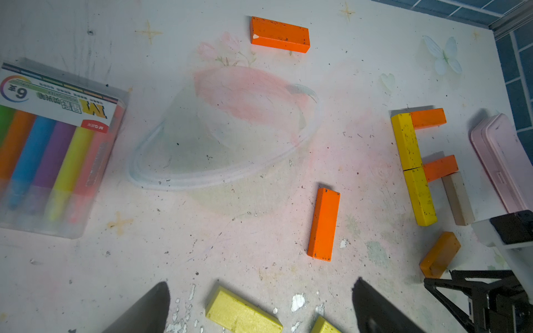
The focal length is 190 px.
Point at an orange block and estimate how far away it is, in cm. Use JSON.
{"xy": [273, 33], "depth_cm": 26.5}
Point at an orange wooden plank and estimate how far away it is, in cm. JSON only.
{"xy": [441, 168], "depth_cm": 32.7}
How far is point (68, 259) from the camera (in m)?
0.186
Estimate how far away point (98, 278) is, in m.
0.191
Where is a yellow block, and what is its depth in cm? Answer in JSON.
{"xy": [415, 176], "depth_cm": 30.7}
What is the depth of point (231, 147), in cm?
24.4
